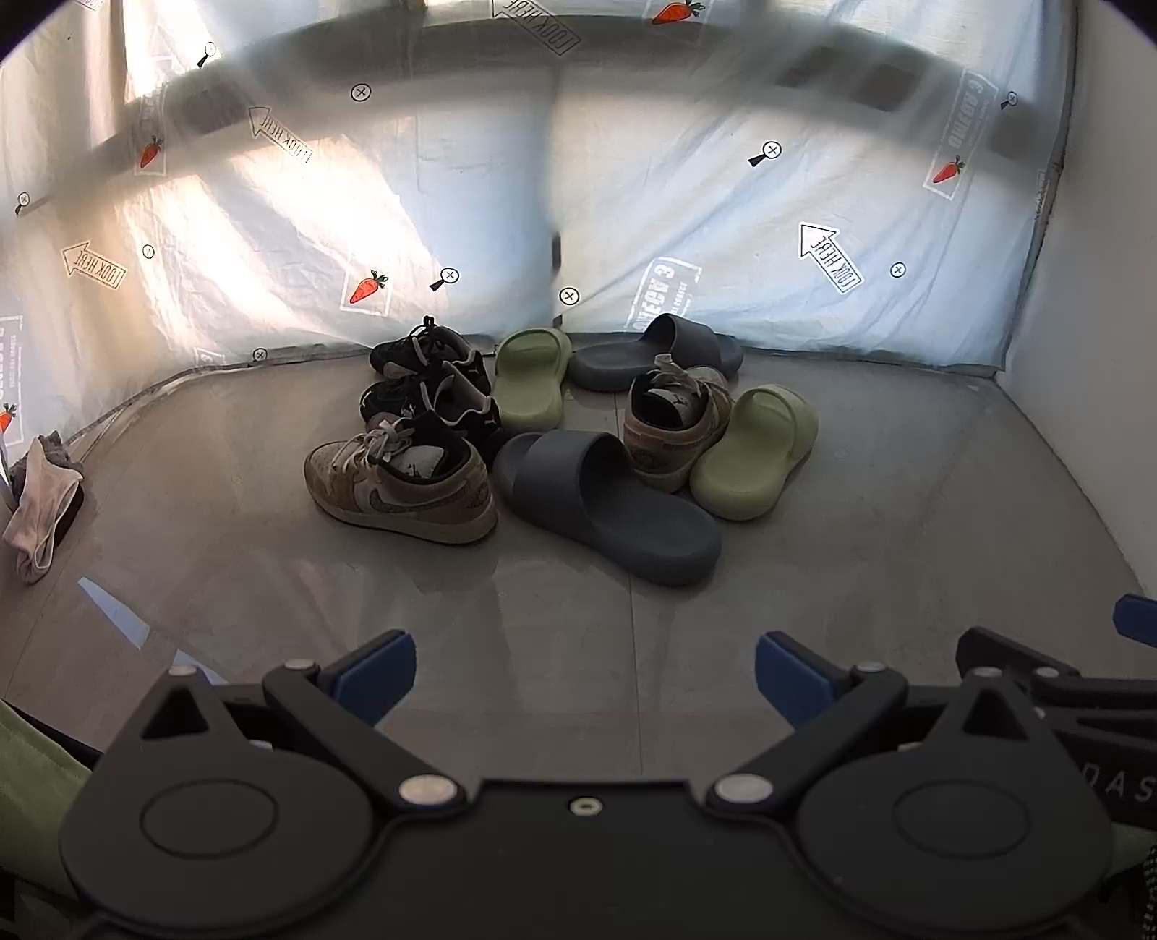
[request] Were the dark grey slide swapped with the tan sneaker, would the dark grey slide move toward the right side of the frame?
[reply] no
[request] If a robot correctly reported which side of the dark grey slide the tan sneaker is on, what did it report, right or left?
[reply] left
